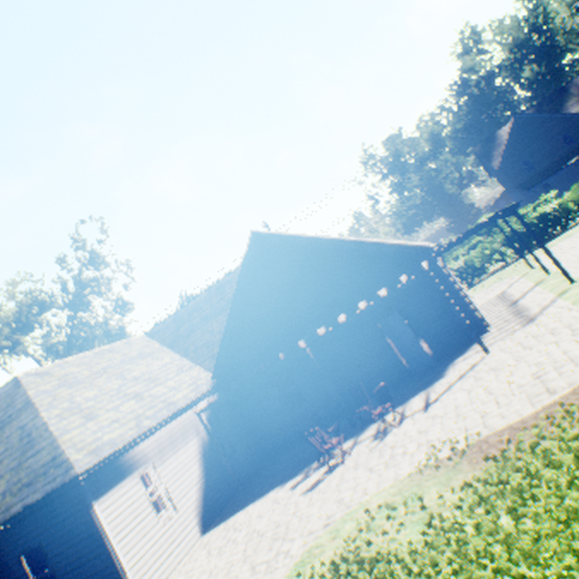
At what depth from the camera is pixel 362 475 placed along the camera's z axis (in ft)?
46.2

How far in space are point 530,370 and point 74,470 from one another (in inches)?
449

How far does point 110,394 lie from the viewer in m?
20.1

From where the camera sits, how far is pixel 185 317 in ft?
94.4

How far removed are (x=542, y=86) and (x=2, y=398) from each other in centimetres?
7915

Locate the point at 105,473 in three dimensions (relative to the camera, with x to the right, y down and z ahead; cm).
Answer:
(-515, 501, 1527)

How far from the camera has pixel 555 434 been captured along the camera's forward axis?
10.2 meters

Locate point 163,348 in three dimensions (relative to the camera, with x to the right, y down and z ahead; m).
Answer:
(-6.52, 2.94, 27.77)

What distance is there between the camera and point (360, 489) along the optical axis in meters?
13.2

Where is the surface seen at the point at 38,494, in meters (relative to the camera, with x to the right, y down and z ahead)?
(-6.77, 5.43, 14.62)

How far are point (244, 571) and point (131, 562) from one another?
149 inches

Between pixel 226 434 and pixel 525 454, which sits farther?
pixel 226 434

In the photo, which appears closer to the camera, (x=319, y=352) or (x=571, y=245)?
(x=319, y=352)

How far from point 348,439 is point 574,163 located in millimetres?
58522

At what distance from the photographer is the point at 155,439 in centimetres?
1799

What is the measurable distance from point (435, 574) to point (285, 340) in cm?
1516

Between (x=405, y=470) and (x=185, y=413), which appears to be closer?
(x=405, y=470)

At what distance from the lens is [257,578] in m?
11.7

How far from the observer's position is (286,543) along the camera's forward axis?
12614mm

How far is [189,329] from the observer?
27.8m

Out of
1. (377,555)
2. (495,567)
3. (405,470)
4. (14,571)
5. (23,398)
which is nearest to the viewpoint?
(495,567)

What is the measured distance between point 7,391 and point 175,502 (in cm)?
835

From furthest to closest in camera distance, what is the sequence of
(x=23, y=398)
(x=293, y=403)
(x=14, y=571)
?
(x=293, y=403), (x=23, y=398), (x=14, y=571)
